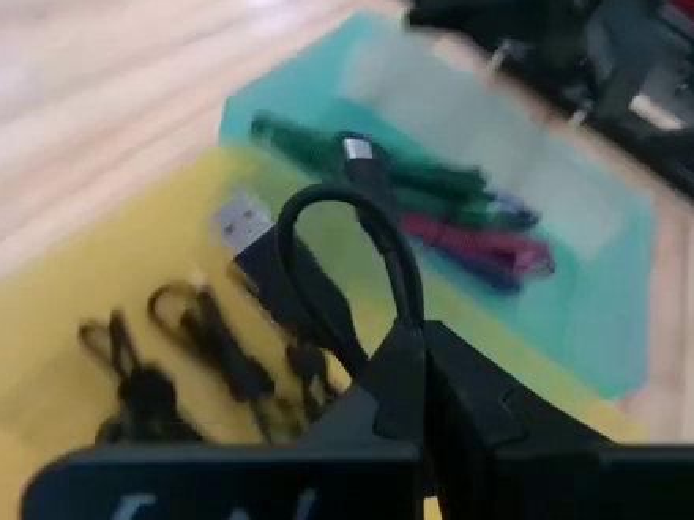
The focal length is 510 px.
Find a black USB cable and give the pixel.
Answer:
(366, 178)

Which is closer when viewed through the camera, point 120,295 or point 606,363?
point 120,295

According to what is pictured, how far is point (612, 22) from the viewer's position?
0.212 metres

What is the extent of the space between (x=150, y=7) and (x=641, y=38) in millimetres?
341

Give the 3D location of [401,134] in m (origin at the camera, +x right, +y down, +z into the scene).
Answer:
(0.045, -0.102, 0.413)

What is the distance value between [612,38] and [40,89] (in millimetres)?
309

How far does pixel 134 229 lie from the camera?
0.273 metres

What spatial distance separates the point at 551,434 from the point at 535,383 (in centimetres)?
19.2

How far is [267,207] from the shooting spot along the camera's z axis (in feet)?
0.841

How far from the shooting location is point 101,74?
1.088ft

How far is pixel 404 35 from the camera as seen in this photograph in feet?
1.216

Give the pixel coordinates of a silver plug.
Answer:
(243, 224)

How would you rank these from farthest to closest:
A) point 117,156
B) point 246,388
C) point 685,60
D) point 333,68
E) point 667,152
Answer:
point 685,60 > point 667,152 > point 333,68 > point 117,156 > point 246,388

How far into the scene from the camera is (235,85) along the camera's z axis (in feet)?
1.224

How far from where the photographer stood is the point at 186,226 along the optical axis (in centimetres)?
28.2

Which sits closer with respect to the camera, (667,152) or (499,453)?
(499,453)

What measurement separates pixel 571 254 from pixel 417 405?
1.232 feet

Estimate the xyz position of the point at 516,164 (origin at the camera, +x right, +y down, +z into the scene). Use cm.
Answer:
(13.4, -7.5, 39.4)

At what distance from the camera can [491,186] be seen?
16.22 inches
